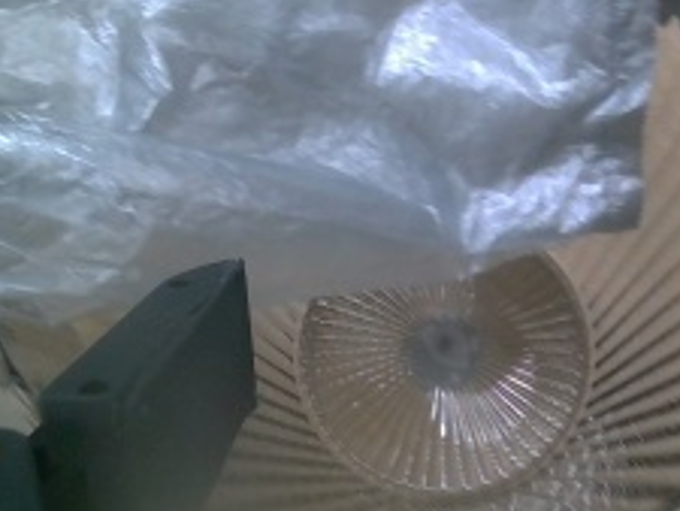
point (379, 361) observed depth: 14.2 in
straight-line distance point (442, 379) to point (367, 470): 2.4 in
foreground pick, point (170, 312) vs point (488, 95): Point (170, 312)
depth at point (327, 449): 13.5 in
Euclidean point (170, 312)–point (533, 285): 11.3 in
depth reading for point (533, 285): 13.7 in
